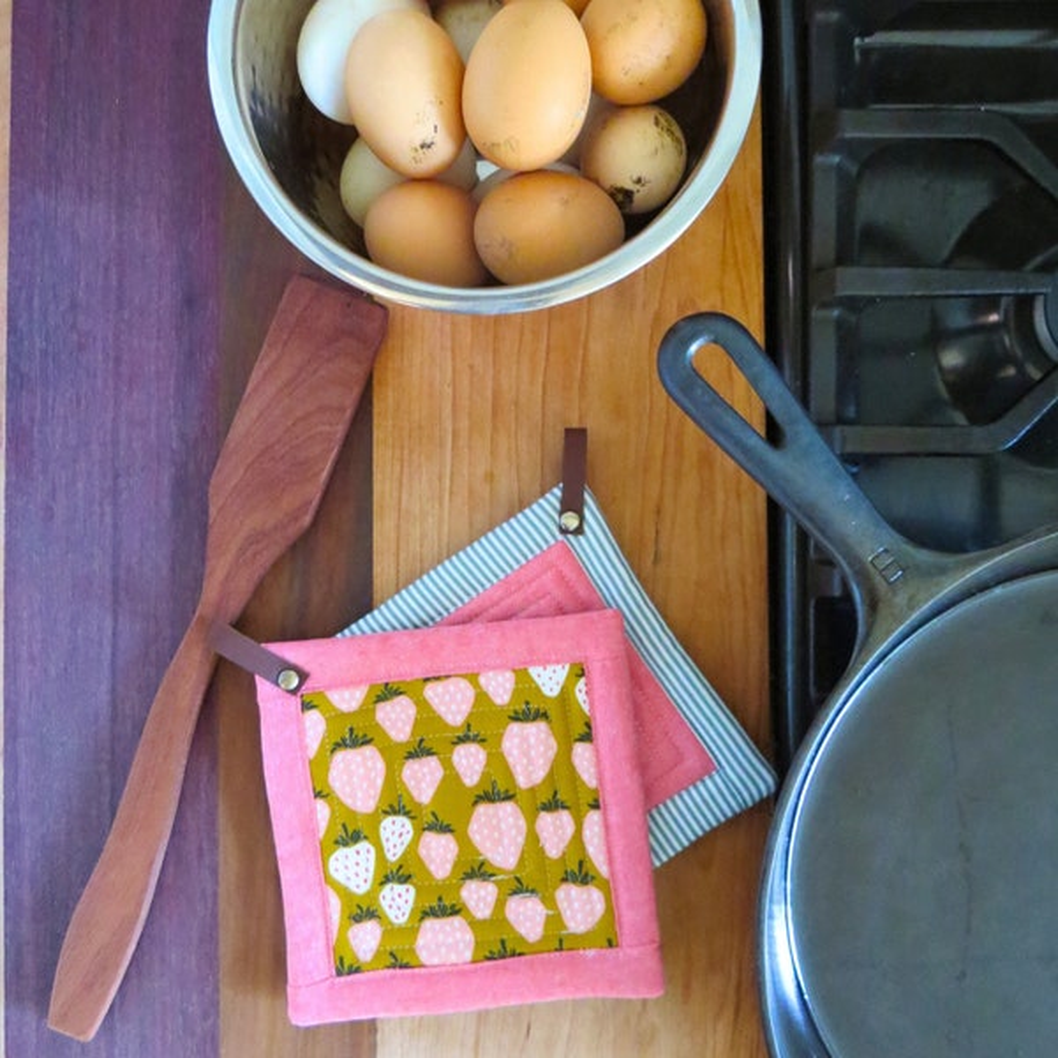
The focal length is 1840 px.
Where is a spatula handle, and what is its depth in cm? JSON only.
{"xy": [133, 847], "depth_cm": 77.2}
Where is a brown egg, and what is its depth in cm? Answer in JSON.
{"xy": [406, 92], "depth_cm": 67.3}
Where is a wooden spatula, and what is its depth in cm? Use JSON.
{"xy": [233, 568], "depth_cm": 77.5}
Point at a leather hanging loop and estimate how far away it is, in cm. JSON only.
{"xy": [573, 482], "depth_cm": 76.0}
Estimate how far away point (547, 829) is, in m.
0.754
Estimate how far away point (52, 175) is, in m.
0.802
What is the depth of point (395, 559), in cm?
77.4
